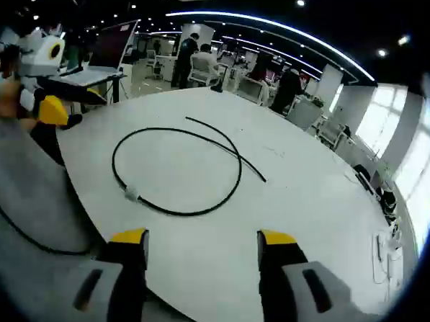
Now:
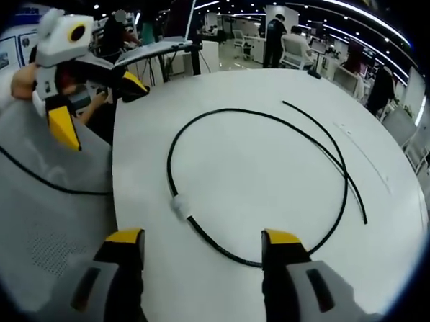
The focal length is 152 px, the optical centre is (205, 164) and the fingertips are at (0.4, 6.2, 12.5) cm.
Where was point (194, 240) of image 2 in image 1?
[145, 210]
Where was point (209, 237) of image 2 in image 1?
[154, 205]
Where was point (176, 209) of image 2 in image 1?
[128, 196]
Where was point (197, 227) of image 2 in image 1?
[146, 201]
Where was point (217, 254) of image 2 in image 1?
[162, 214]
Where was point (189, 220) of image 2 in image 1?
[139, 199]
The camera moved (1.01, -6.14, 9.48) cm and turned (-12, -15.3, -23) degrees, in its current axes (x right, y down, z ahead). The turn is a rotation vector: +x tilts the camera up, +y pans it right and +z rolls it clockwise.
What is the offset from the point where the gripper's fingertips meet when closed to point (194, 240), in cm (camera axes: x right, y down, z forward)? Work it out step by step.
Same point in image 1: (145, 210)
Lens distortion: too large to triangulate
Estimated depth ≈ 17.1 cm
Right of the camera ≈ -1.3 cm
Down from the camera ≈ 9.4 cm
From the fingertips = (right, down, depth) - fingertips = (-1.3, 9.4, 17.1) - (0.4, 6.2, 12.5) = (-1.7, 3.2, 4.6) cm
Would closing now pinch that exact spot? no
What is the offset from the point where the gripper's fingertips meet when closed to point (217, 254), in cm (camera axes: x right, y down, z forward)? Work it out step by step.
Same point in image 1: (162, 214)
Lens distortion: too large to triangulate
Estimated depth ≈ 15.8 cm
Right of the camera ≈ 1.5 cm
Down from the camera ≈ 10.7 cm
From the fingertips = (right, down, depth) - fingertips = (1.5, 10.7, 15.8) - (0.4, 6.2, 12.5) = (1.1, 4.5, 3.3) cm
Would closing now pinch that exact spot? no
